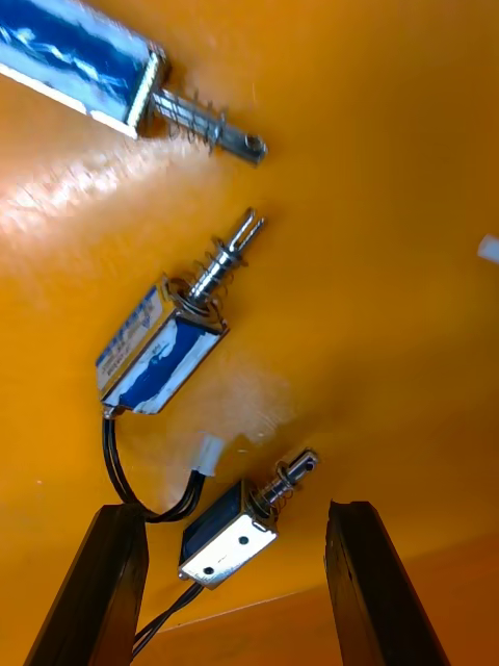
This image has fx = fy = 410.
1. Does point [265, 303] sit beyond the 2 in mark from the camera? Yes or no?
Yes.
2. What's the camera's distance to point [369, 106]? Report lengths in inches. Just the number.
3.2
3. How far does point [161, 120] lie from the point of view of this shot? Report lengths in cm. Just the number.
8.4
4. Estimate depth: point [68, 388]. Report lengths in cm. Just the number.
10.9
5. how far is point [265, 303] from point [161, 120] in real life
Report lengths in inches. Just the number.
1.8
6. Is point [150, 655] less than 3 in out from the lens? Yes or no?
No.
